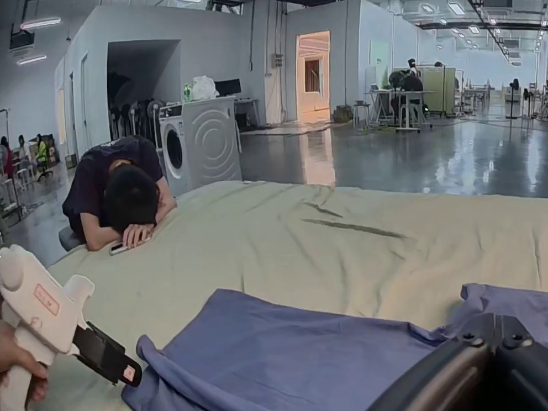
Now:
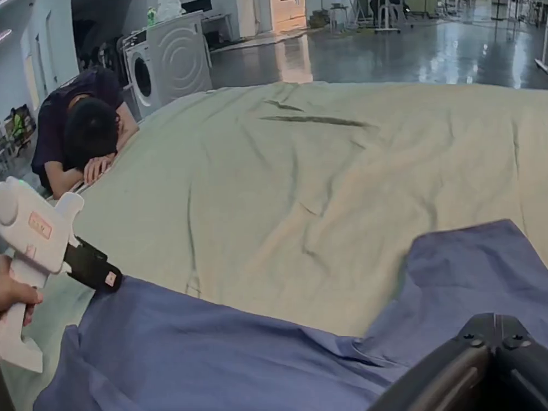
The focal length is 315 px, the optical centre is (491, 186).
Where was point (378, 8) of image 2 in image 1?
[398, 107]
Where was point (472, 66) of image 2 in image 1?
[488, 167]
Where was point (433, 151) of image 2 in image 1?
[466, 263]
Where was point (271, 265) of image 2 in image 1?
[331, 358]
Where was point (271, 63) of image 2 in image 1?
[296, 154]
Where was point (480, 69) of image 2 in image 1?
[496, 169]
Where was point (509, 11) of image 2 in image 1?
[522, 109]
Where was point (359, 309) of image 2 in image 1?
hidden
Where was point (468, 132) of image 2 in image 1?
[495, 245]
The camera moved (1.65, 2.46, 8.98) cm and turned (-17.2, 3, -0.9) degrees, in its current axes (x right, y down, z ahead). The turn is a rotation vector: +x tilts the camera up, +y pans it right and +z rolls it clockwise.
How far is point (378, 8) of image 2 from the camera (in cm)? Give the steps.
Match in image 1: (398, 107)
Lens distortion: too large to triangulate
Estimated depth ~ 504.0 cm
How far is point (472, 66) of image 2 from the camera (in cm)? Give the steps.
Match in image 1: (488, 167)
Lens distortion: small
Corrected for the turn = (488, 167) rotated by (17.2, -3, 0.9) degrees = (472, 67)
Parallax in y = 67 - 66 = 1 px, too small to triangulate
Estimated depth ~ 315.7 cm
